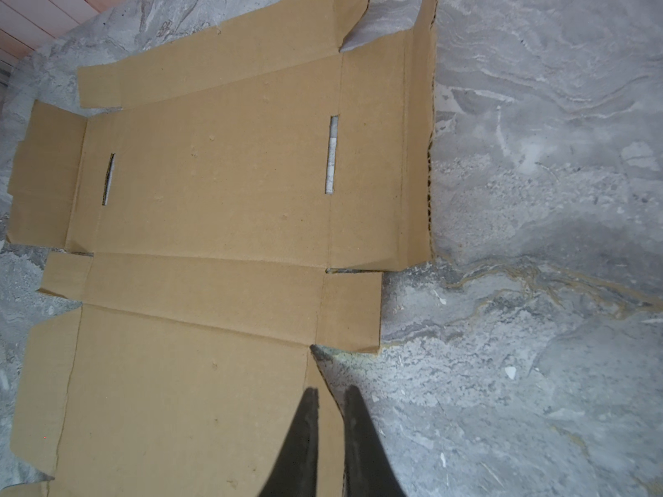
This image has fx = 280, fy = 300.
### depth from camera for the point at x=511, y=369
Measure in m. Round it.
approx. 0.15 m

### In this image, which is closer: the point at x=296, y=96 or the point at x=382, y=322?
the point at x=382, y=322

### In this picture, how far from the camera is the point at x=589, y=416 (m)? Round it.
approx. 0.13 m

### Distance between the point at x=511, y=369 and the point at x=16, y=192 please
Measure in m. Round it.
approx. 0.47 m

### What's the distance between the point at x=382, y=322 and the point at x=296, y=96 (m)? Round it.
approx. 0.18 m

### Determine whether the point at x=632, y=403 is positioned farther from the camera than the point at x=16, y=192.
no

